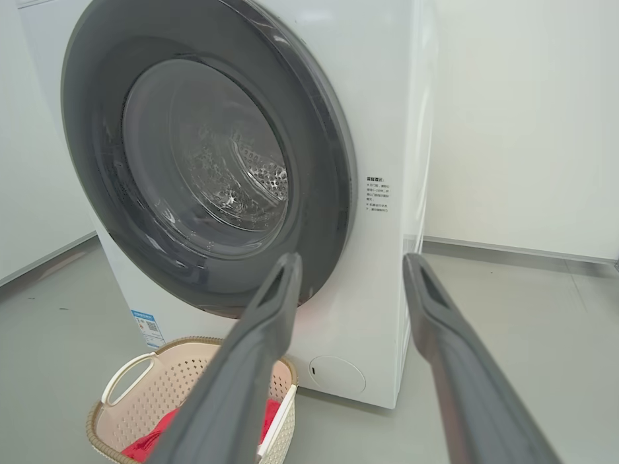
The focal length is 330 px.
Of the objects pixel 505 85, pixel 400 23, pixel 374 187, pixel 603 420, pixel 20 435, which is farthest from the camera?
pixel 505 85

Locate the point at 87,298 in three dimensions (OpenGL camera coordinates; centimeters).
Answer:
(-68.6, -20.5, -103.9)

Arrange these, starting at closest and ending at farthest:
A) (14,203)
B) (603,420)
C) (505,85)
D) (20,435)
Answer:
(603,420) → (20,435) → (505,85) → (14,203)

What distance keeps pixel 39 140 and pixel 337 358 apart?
110.0cm

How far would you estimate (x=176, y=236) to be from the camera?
511 millimetres

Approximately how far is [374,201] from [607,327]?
28.95 inches

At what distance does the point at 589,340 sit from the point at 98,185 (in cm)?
99.9

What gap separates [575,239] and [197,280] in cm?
98.1

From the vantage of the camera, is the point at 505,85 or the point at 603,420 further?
the point at 505,85

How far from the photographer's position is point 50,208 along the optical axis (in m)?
1.071

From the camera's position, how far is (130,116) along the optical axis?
0.456m

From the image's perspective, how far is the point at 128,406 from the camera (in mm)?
523

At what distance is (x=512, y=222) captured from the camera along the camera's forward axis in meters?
0.904

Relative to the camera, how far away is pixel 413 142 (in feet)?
1.290

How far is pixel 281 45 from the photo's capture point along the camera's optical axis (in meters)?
0.321

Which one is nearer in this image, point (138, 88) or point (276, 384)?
point (138, 88)

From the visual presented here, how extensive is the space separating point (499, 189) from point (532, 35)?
1.209 feet

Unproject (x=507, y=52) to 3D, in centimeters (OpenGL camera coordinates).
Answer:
(45.9, 42.0, -74.3)

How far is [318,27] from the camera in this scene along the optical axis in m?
0.337

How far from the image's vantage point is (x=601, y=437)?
0.467 meters

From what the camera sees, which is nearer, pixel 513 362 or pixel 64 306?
pixel 513 362

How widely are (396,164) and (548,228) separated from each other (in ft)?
2.497

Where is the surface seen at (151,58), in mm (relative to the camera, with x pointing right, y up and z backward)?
(-180, 198, -400)
